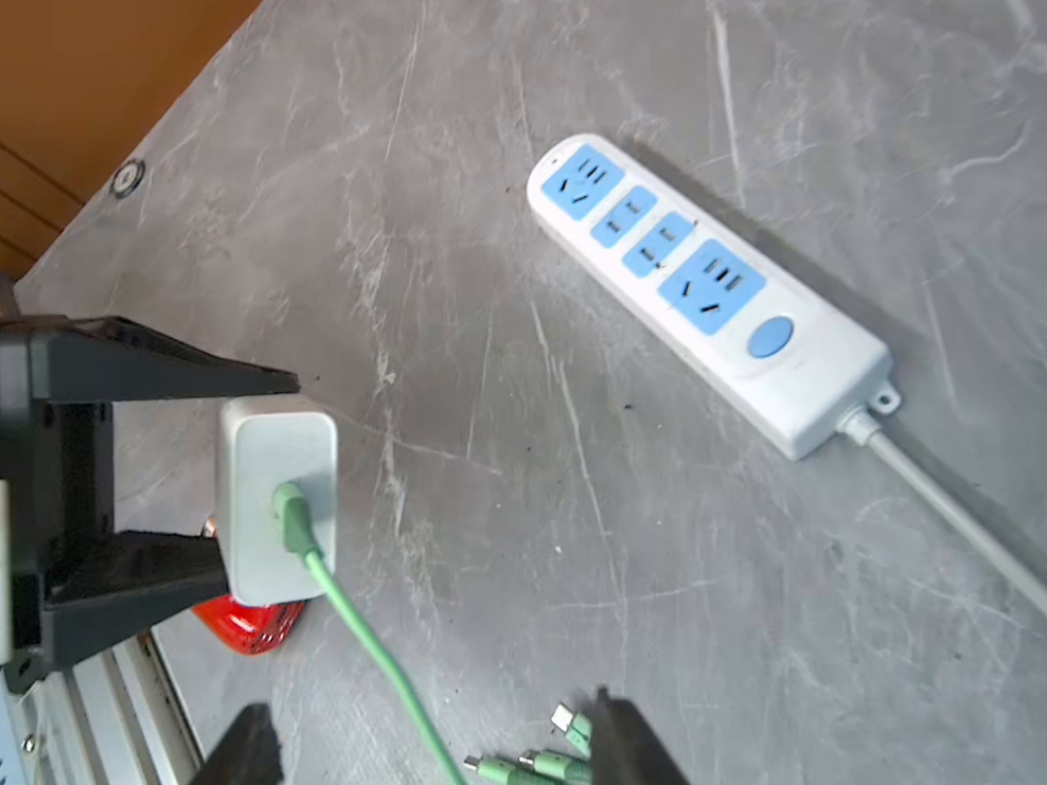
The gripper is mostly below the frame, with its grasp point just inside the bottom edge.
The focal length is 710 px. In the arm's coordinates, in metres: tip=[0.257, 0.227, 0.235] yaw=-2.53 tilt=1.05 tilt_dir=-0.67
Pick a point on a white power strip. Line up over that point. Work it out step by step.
White power strip: at (751, 328)
Where the gripper would land: (706, 765)
Offset right in the picture ≈ 0.049 m
Offset up in the picture ≈ 0.148 m
Picture right, in the arm's axes = (cos(yaw), sin(yaw)) = (cos(-2.53), sin(-2.53)) = (-0.819, -0.574)
Picture up, in the arm's axes = (-sin(yaw), cos(yaw)) = (0.574, -0.819)
Move = offset right * picture right + offset up * picture up = 0.049 * (-0.819, -0.574) + 0.148 * (0.574, -0.819) = (0.045, -0.149) m
New position = tip + move = (0.257, 0.227) + (0.045, -0.149) = (0.302, 0.078) m
Distance to move = sqrt(0.045^2 + (-0.149)^2) = 0.156 m
Lined up before moving (within 0.02 m)? 0.156 >= 0.02, so no
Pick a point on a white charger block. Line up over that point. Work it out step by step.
White charger block: at (279, 439)
Where the gripper would land: (706, 765)
Offset right in the picture ≈ -0.083 m
Offset up in the picture ≈ 0.077 m
Picture right, in the arm's axes = (cos(yaw), sin(yaw)) = (cos(-2.53), sin(-2.53)) = (-0.819, -0.574)
Picture up, in the arm's axes = (-sin(yaw), cos(yaw)) = (0.574, -0.819)
Move = offset right * picture right + offset up * picture up = -0.083 * (-0.819, -0.574) + 0.077 * (0.574, -0.819) = (0.112, -0.015) m
New position = tip + move = (0.257, 0.227) + (0.112, -0.015) = (0.369, 0.212) m
Distance to move = sqrt(0.112^2 + (-0.015)^2) = 0.113 m
Lined up before moving (within 0.02 m)? 0.113 >= 0.02, so no
